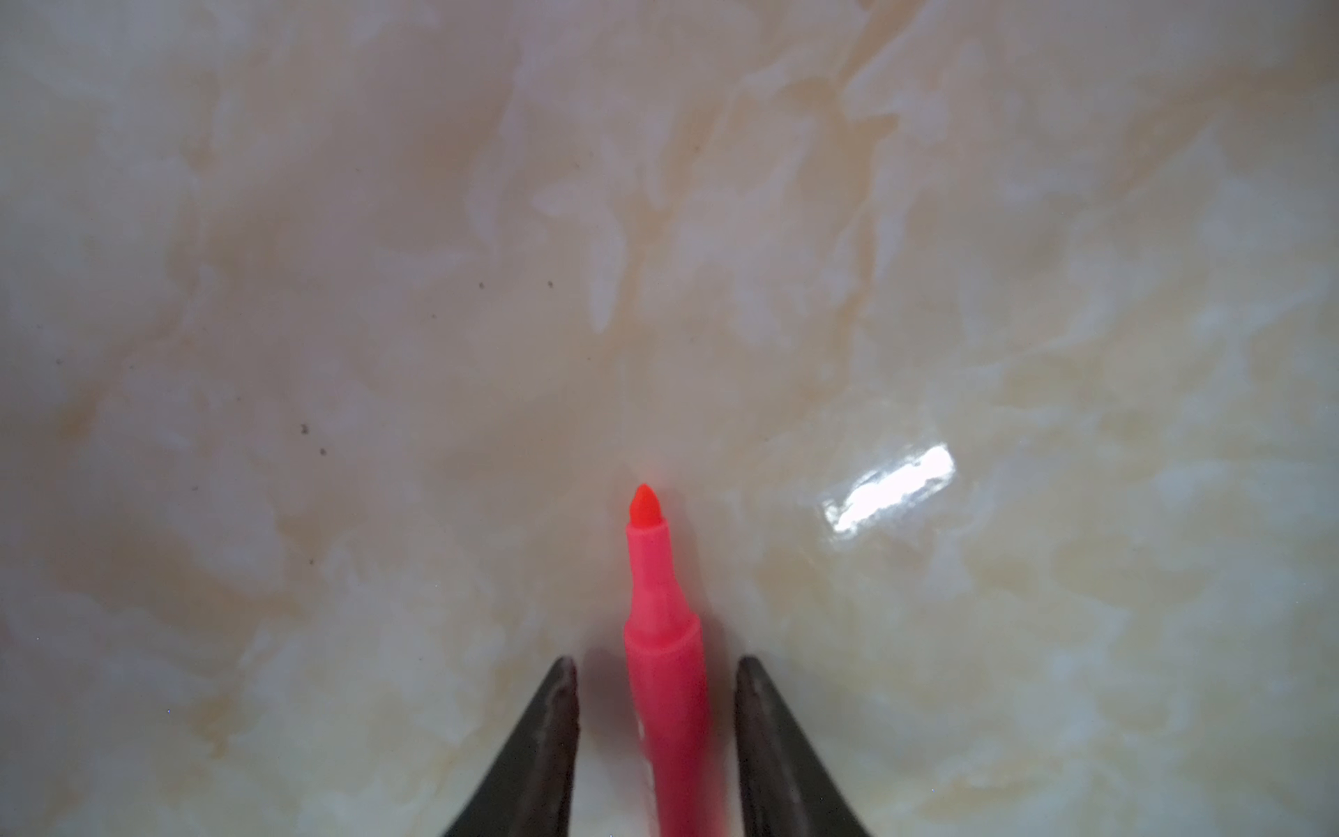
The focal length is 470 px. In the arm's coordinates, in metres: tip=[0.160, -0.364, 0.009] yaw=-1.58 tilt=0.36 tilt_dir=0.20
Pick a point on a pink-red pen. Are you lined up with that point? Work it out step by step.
Pink-red pen: pixel (652, 581)
Where the gripper would land: (654, 681)
Offset right in the image ≈ 0.000 m
Offset up in the image ≈ 0.022 m
Image right, in the arm's axes = (cos(yaw), sin(yaw)) = (cos(-1.58), sin(-1.58)) = (-0.009, -1.000)
Image up, in the arm's axes = (-sin(yaw), cos(yaw)) = (1.000, -0.009)
Move = offset right * image right + offset up * image up = 0.000 * (-0.009, -1.000) + 0.022 * (1.000, -0.009) = (0.022, 0.000) m
Goal = tip + move = (0.160, -0.364) + (0.022, 0.000) = (0.182, -0.364) m
Length of the move = sqrt(0.022^2 + 0.000^2) = 0.022 m
Lined up (within 0.02 m)? 0.022 >= 0.02, so no
